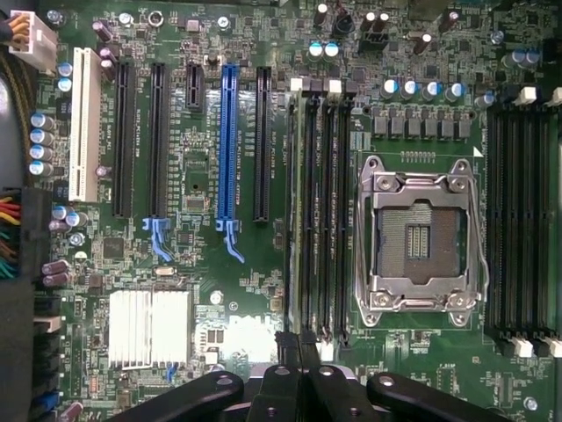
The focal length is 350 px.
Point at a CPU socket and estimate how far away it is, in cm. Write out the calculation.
Pixel: (420, 263)
Endpoints: (421, 173), (421, 311)
Apparent size = 311 - 173 = 138 px
Real size ≈ 8.3 cm
Depth = focal length × real size / apparent size = 350 × 8.3 / 138 = 21.1 cm
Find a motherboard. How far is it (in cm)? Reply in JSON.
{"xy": [335, 170], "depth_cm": 20.9}
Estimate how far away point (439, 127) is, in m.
0.21
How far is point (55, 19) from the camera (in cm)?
20.4
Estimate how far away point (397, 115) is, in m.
0.21
